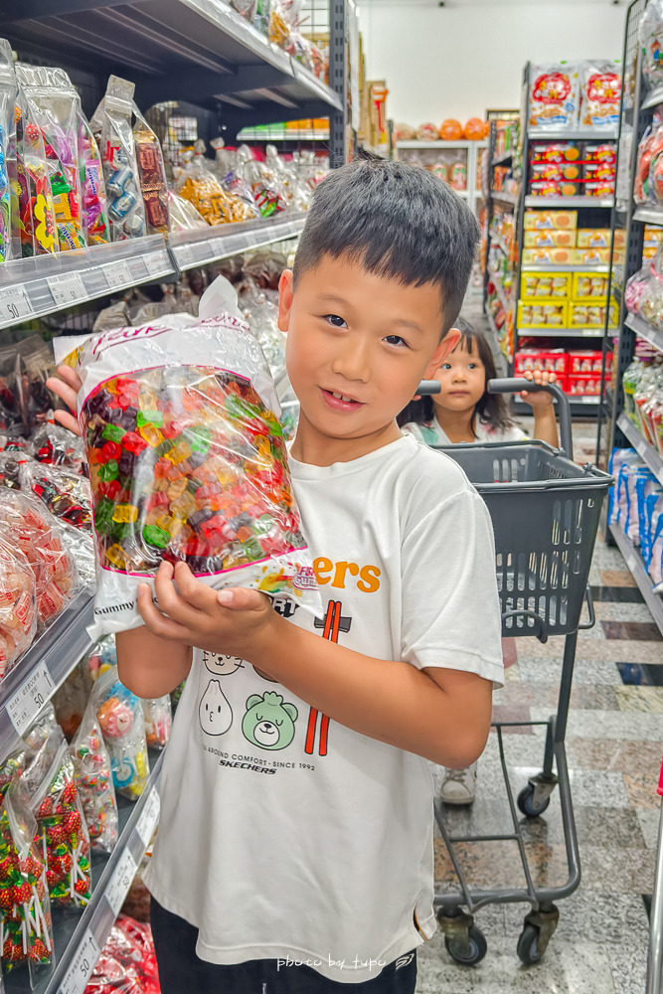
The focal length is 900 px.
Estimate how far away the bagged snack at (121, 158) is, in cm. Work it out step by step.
Endpoints: (110, 76), (124, 239)
Real size ≈ 31.5 cm
Size in pixels = √((124 - 110)² + (239 - 76)²) = 164 px
Depth = focal length · real size / size in pixels = 900 · 31.5 / 164 = 172.9 cm
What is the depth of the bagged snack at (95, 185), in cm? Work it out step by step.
Endpoints: (81, 110), (92, 245)
Real size ≈ 23.7 cm
Size in pixels = √((92 - 81)² + (245 - 110)²) = 135 px
Depth = focal length · real size / size in pixels = 900 · 23.7 / 135 = 158.0 cm
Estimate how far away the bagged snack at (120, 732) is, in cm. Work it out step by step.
Endpoints: (107, 670), (140, 794)
Real size ≈ 22.5 cm
Size in pixels = √((140 - 107)² + (794 - 670)²) = 128 px
Depth = focal length · real size / size in pixels = 900 · 22.5 / 128 = 158.2 cm
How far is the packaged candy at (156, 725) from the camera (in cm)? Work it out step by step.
Endpoints: (155, 699), (162, 748)
Real size ≈ 9.9 cm
Size in pixels = √((162 - 155)² + (748 - 699)²) = 49 px
Depth = focal length · real size / size in pixels = 900 · 9.9 / 49 = 181.8 cm
